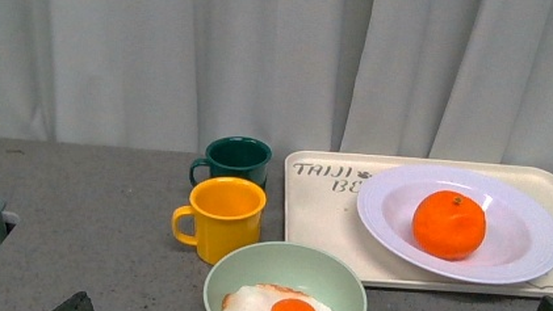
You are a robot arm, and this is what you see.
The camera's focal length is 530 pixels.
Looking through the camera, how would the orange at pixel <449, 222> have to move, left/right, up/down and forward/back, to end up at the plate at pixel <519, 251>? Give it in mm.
right: 96, then down: 33, then forward: 48
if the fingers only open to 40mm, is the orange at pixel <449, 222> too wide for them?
yes
